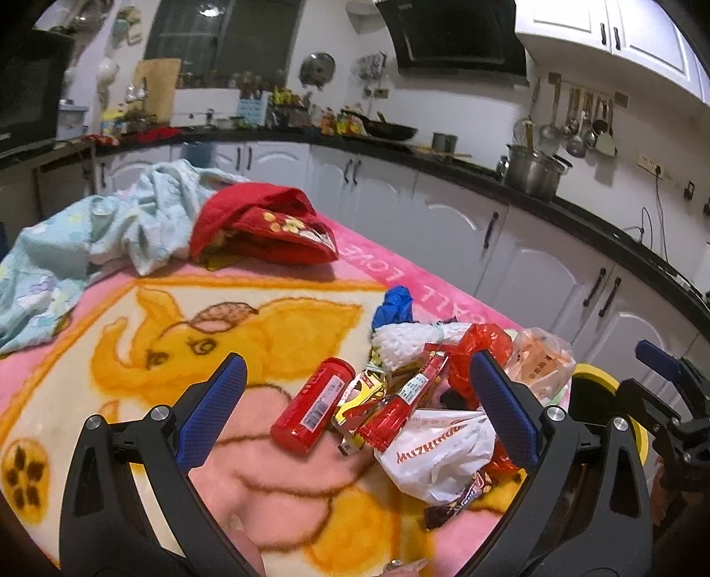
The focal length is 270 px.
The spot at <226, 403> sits 9 cm from the camera.
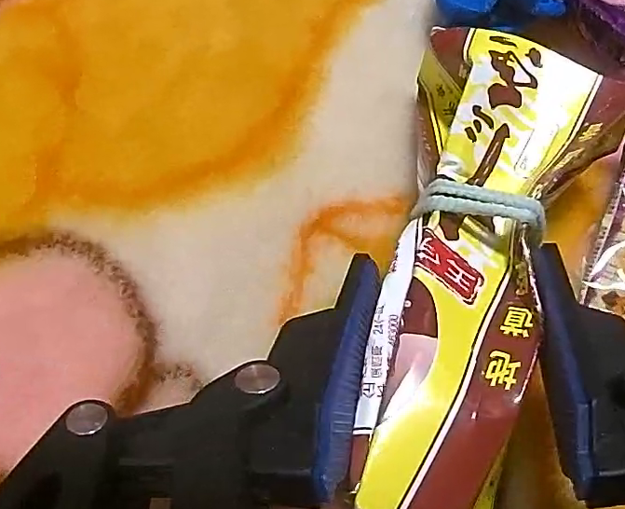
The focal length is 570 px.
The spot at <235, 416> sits 8 cm from the camera.
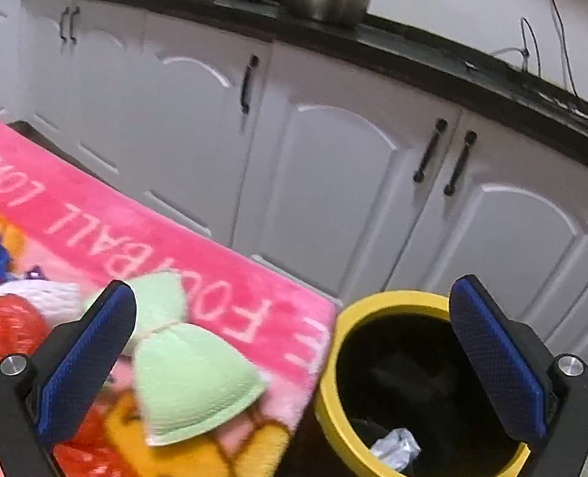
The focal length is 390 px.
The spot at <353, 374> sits 51 cm from the camera.
